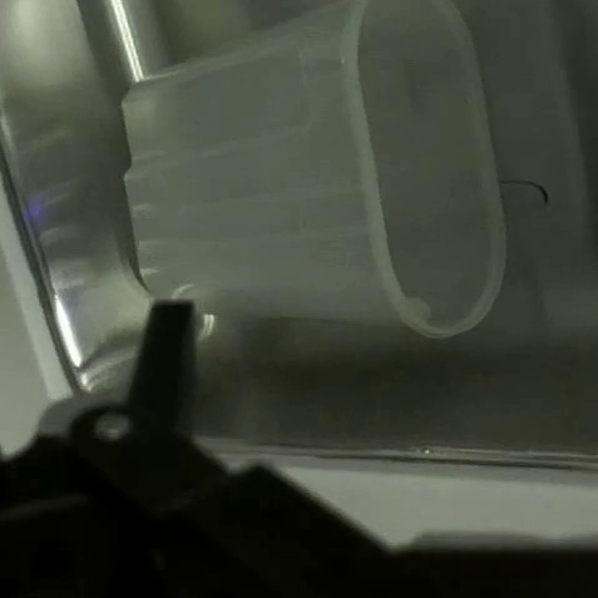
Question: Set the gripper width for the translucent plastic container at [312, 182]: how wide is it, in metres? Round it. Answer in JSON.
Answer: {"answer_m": 0.15}

